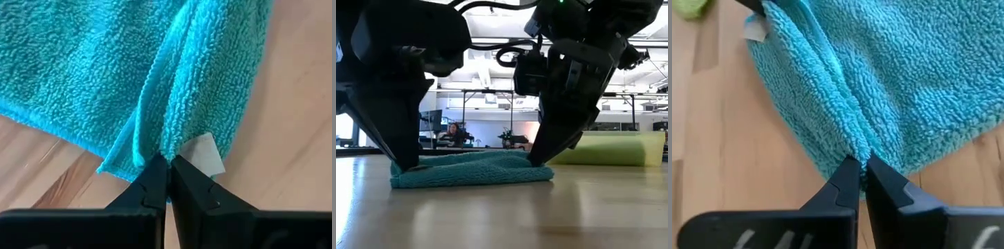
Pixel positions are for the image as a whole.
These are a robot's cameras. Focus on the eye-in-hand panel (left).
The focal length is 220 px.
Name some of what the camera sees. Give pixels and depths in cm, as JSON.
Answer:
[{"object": "white tag", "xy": [205, 153], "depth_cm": 11.5}]

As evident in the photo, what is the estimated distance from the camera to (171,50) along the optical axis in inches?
4.39

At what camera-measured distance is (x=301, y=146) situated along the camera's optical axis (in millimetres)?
135

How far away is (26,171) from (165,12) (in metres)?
0.108

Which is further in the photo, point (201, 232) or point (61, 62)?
point (61, 62)

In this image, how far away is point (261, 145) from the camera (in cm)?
13.1

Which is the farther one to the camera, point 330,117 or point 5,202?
point 330,117

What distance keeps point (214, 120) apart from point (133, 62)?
5.2cm

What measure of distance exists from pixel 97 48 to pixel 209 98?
62mm

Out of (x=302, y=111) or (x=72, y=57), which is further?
(x=302, y=111)

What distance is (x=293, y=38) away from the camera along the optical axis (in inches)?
5.15

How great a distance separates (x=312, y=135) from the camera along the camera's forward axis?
0.446ft

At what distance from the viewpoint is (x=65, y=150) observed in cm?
11.2

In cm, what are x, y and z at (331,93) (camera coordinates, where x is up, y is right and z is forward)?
(1.8, 9.6, 13.7)

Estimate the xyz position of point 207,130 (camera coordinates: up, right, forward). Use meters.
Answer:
(-0.003, 0.021, 0.118)

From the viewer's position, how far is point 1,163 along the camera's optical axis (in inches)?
4.18

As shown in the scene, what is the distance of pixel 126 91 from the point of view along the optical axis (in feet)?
0.374

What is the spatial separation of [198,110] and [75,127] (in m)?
0.062
